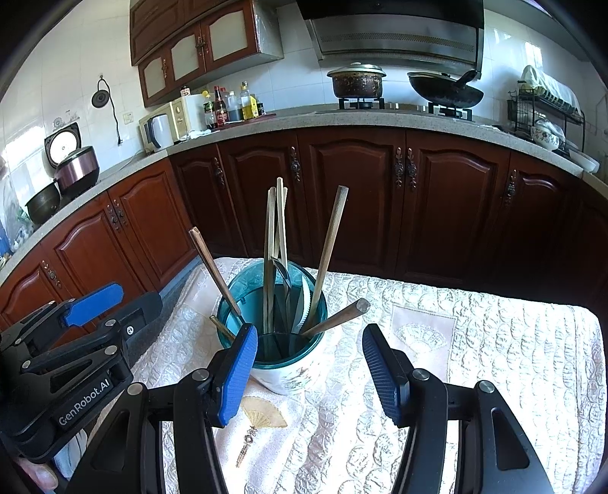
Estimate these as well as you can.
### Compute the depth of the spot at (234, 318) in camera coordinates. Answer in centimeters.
26.3 centimeters

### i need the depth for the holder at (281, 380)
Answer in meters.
0.229 meters

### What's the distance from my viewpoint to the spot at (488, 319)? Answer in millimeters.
267 millimeters

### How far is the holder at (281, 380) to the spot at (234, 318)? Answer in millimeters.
91 millimeters

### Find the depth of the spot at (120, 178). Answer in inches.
31.5 inches

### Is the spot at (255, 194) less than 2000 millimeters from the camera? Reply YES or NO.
YES

